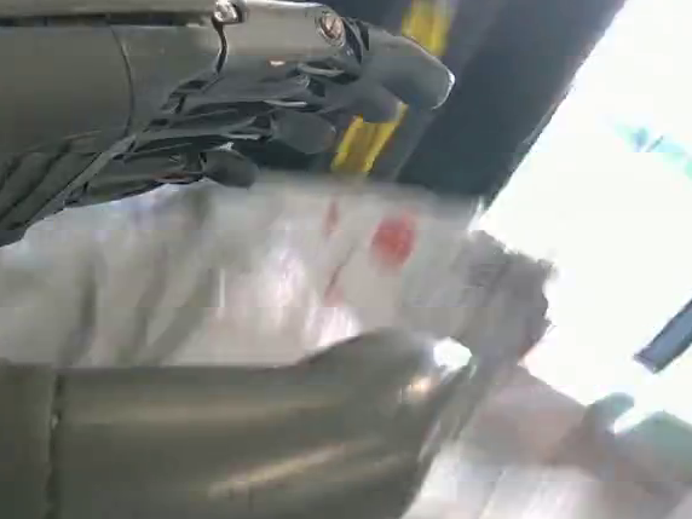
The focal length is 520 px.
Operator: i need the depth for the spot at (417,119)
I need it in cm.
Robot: 26.8 centimeters.
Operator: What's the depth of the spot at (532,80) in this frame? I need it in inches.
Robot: About 10.0 inches.
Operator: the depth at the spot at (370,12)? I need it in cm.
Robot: I'd say 25.3 centimeters.
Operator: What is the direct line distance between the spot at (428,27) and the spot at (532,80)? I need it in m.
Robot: The distance is about 0.055 meters.
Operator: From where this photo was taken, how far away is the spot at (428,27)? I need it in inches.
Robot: 9.9 inches or so.
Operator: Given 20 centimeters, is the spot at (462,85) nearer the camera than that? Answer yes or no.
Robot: no
